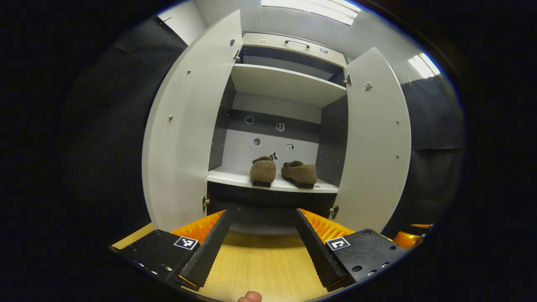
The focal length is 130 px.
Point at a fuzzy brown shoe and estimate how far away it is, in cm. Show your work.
Pixel: (263, 168)
Edge pixels: (250, 171), (275, 171)
Size in the image = 275 − 250 = 25 px
Actual size ≈ 7.1 cm
Depth = focal length × actual size ÷ size in the image = 130 × 7.1 ÷ 25 = 36.9 cm
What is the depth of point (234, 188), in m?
0.65
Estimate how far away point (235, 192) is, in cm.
65.5
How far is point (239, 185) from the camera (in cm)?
39.9
